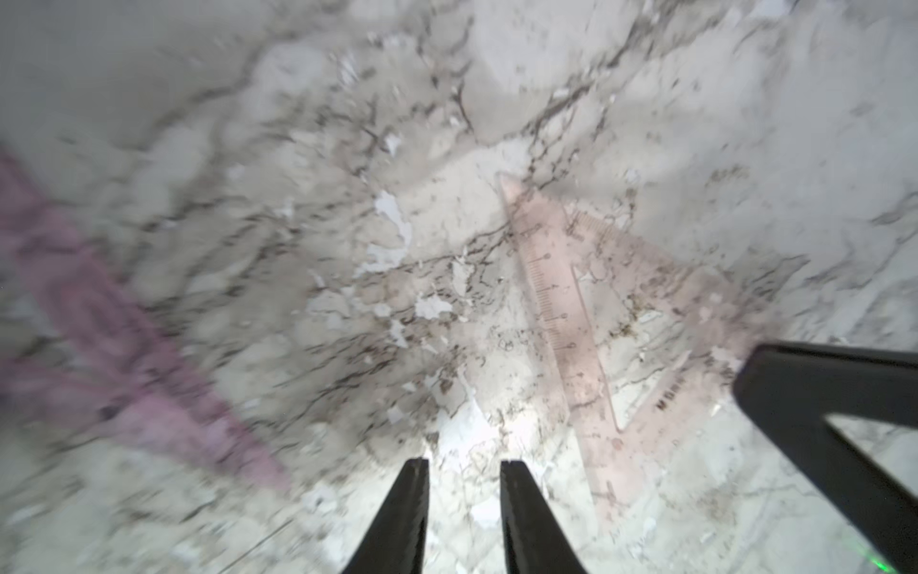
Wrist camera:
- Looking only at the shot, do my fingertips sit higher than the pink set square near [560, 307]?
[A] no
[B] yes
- A
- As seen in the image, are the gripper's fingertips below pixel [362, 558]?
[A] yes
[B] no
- B
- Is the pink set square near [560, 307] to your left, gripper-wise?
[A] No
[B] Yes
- A
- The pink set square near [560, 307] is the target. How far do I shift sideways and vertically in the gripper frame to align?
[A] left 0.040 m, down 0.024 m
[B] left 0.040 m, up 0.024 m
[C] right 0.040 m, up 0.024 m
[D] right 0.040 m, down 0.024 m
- C
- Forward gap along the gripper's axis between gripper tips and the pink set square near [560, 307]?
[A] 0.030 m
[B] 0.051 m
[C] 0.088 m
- B
